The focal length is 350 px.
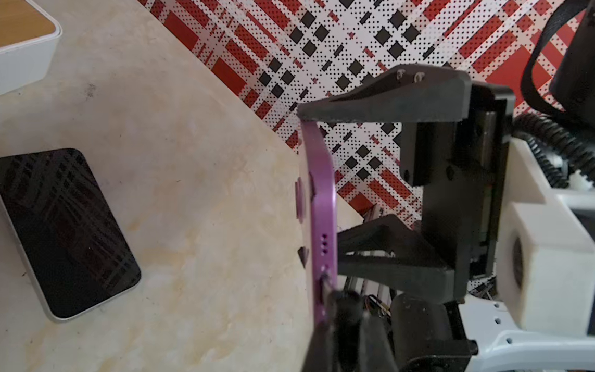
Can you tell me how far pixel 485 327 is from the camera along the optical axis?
34.7 cm

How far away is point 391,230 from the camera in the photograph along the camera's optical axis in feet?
0.71

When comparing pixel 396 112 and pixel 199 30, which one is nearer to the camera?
pixel 396 112

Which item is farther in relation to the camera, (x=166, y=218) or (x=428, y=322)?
(x=166, y=218)

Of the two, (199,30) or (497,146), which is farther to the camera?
(199,30)

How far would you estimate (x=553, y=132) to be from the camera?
0.14m

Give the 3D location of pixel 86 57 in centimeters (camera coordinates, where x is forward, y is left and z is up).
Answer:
(46.6, 26.2, 15.4)

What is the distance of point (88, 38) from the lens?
486 millimetres

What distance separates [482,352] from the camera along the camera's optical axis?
33.7 cm

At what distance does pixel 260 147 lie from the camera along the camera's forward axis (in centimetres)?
57.6

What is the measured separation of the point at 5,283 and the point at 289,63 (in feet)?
1.52

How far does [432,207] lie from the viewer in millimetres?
200

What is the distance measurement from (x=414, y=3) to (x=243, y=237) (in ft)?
1.33

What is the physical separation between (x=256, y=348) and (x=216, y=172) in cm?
21.1

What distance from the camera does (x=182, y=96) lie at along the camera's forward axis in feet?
1.75

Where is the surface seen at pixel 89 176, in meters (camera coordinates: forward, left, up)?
(0.380, 0.201, 0.012)

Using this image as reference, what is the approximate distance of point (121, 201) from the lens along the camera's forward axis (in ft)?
1.29

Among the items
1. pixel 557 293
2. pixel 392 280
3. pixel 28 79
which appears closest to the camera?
pixel 557 293

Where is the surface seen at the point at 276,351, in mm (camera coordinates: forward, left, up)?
(404, 18, -162)

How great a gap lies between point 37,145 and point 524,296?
1.391ft

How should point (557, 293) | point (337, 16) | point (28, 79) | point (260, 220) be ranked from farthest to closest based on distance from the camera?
point (337, 16), point (260, 220), point (28, 79), point (557, 293)

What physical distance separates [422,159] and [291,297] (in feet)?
0.98

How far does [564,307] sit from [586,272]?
13mm
